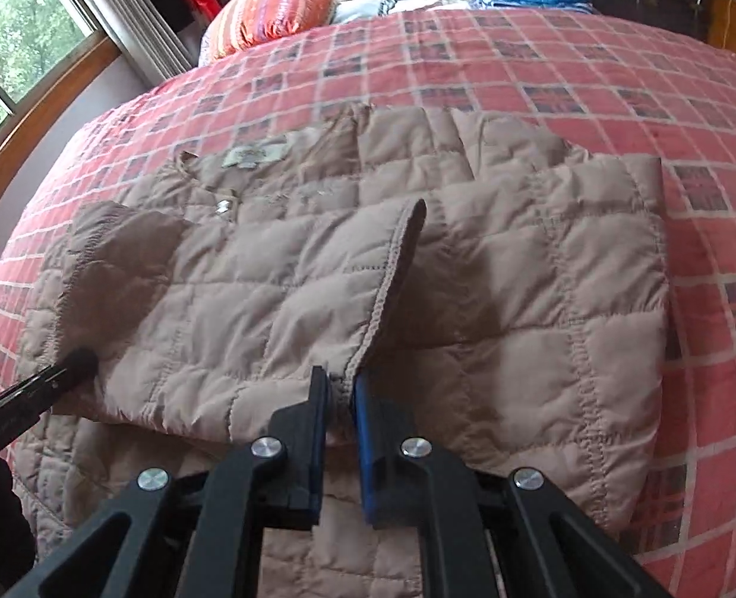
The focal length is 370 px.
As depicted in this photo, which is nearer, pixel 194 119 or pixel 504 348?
pixel 504 348

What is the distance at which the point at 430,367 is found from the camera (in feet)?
0.497

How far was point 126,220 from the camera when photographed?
0.710 ft

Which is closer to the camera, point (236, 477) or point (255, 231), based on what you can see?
point (236, 477)

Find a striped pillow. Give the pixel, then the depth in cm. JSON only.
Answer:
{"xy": [272, 7], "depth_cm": 93.4}

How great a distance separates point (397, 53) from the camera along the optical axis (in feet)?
1.087

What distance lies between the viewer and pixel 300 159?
0.265m

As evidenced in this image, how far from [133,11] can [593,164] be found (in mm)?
2158

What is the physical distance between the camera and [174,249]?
8.84 inches

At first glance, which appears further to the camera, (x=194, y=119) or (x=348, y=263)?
(x=194, y=119)

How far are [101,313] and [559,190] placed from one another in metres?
0.287

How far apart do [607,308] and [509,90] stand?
226 mm

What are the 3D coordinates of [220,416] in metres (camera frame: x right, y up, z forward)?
(-0.067, -0.055, 0.150)

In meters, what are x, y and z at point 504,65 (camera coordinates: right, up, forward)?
(0.138, 0.225, 0.282)

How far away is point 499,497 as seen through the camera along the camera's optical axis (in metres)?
0.070

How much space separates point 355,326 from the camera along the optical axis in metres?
0.148

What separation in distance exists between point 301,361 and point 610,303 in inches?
5.51

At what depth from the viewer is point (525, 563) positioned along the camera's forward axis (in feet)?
0.167
